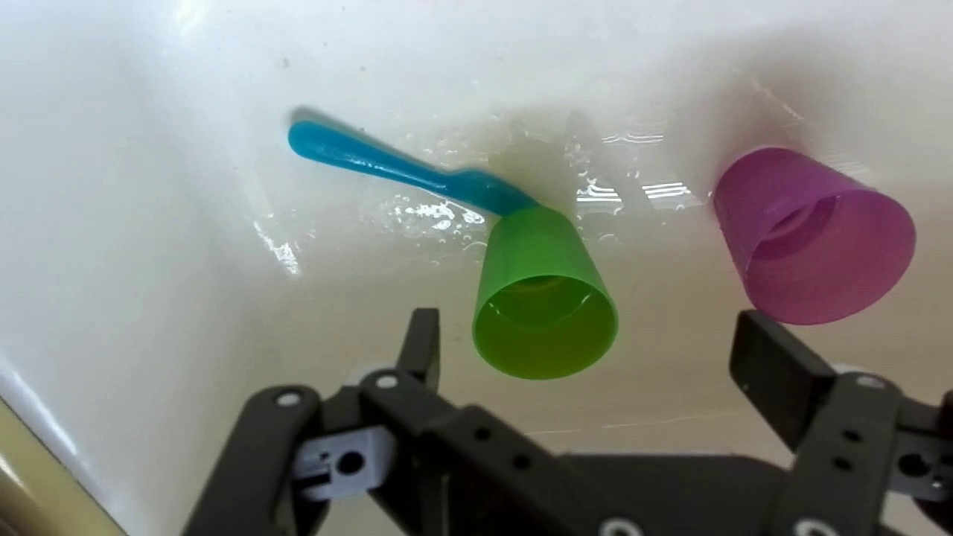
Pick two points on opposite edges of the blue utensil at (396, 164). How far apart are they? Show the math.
Real size ≈ 14.8 cm
Opposite edges: (289, 133), (534, 205)
Size in pixels = √((534 - 289)² + (205 - 133)²) = 255 px
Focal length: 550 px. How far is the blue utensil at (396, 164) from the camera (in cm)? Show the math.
Distance from the camera = focal length · real size / size in pixels = 550 · 14.8 / 255 = 31.9 cm
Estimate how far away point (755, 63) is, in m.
0.289
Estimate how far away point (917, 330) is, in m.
0.389
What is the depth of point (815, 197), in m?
0.242
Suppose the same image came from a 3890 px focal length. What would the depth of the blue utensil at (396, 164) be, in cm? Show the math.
Distance from the camera = focal length · real size / size in pixels = 3890 · 14.8 / 255 = 225.8 cm
